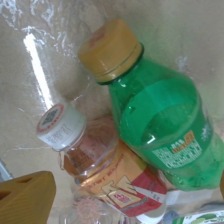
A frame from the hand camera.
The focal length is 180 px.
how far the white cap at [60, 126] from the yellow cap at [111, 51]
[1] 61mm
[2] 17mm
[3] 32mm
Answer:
1
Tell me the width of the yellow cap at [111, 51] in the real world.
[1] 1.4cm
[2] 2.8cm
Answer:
2
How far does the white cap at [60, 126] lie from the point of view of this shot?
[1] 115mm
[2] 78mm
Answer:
1
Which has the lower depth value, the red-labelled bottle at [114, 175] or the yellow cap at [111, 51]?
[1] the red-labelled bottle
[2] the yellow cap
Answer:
2
